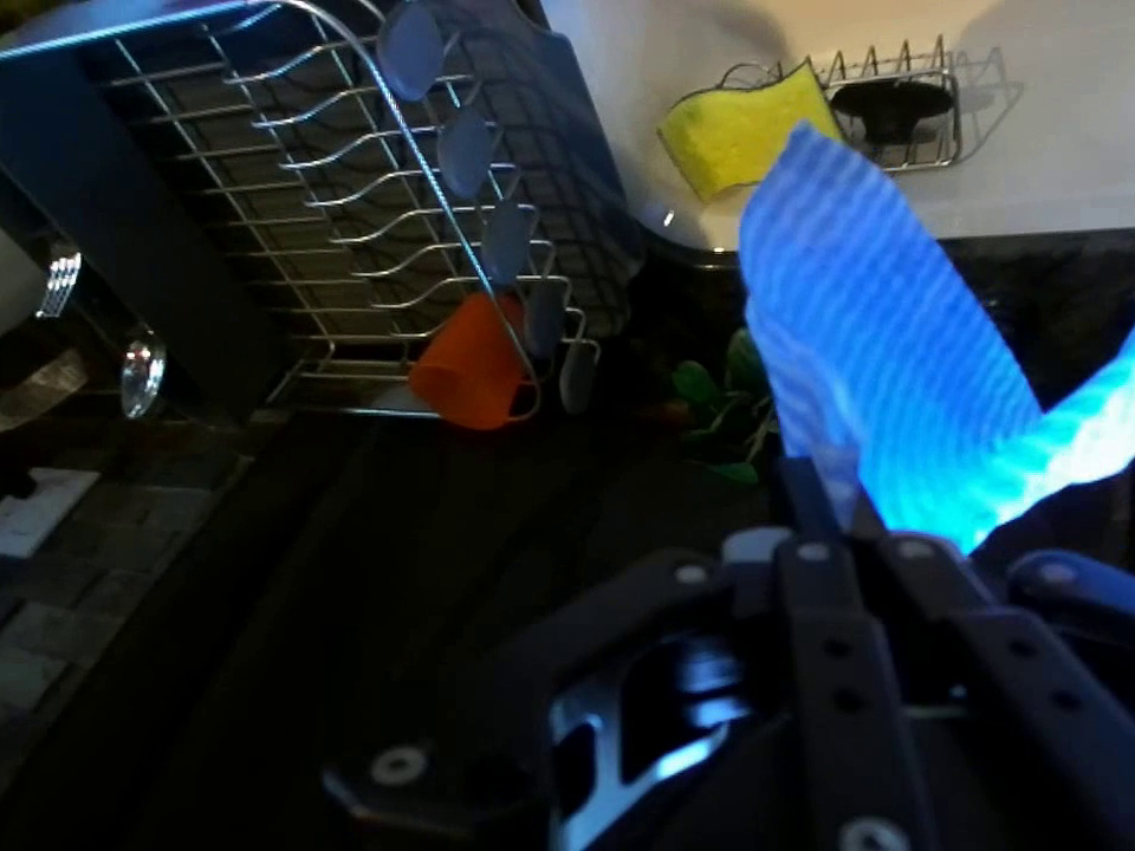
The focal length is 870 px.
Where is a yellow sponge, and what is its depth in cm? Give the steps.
Position in the image: (726, 125)
Edges: (674, 160), (823, 94)
Apparent span = √((823 − 674)² + (160 − 94)²) = 163 px
Actual span ≈ 11.9 cm
Distance from the camera = focal length × actual span ÷ apparent span = 870 × 11.9 ÷ 163 = 63.5 cm
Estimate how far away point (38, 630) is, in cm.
82.6
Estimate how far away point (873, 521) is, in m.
0.141
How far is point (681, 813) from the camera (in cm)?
8.3
